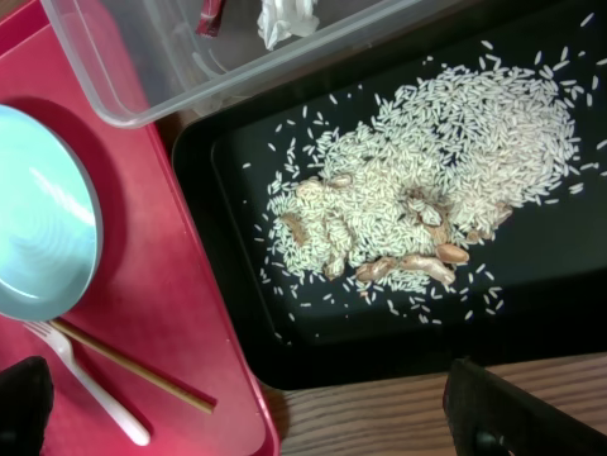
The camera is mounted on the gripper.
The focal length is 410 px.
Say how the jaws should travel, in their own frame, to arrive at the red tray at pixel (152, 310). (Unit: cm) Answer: left 8.1, down 13.4 and forward 20.9
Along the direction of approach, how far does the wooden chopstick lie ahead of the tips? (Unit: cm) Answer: 22.8
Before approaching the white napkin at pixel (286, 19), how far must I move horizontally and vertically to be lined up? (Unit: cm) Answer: right 2.0 and up 8.2
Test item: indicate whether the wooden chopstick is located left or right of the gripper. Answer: left
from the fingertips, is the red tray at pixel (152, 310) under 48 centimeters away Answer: yep
